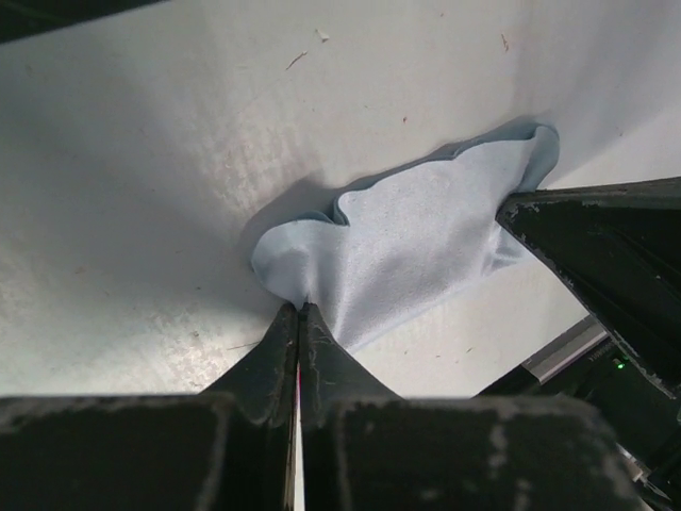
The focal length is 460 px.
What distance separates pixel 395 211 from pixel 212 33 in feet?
0.260

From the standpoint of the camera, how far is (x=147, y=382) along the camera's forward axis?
13.3 centimetres

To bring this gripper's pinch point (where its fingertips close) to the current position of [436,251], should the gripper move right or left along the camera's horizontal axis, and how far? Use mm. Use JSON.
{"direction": "right", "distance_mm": 49}

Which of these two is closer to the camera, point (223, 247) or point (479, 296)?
point (223, 247)

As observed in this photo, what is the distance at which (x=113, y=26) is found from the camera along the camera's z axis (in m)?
0.081

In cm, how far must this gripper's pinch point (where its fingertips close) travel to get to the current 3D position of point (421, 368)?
10.0

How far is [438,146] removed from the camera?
0.148 metres

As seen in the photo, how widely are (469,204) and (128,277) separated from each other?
0.388ft

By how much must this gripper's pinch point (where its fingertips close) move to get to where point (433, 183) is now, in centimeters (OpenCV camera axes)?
(4.4, -4.2, 0.4)

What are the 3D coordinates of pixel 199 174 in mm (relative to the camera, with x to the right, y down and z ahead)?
(-34, -19, 107)

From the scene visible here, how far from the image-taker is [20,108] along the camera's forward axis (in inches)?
3.13

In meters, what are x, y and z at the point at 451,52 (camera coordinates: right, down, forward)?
(0.031, -0.057, 0.130)

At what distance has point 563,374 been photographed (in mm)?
339

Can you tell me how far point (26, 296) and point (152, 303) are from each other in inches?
1.18

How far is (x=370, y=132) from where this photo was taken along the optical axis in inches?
5.09

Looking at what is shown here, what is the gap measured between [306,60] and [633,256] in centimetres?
12.1

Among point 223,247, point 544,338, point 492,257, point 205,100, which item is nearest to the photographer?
point 205,100

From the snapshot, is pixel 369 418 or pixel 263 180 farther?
pixel 263 180

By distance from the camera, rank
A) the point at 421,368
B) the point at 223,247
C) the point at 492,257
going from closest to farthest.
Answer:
the point at 223,247 < the point at 492,257 < the point at 421,368

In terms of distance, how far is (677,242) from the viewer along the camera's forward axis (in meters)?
0.145

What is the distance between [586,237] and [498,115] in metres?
0.052

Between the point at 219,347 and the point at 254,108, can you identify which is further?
the point at 219,347

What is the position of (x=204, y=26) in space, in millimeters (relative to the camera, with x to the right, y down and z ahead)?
(-28, -46, 90)

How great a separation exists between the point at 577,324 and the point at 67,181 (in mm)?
315

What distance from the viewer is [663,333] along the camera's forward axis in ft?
0.505

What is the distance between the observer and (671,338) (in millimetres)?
152

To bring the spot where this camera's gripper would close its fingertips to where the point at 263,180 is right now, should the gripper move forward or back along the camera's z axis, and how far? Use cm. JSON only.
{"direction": "back", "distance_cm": 3.1}
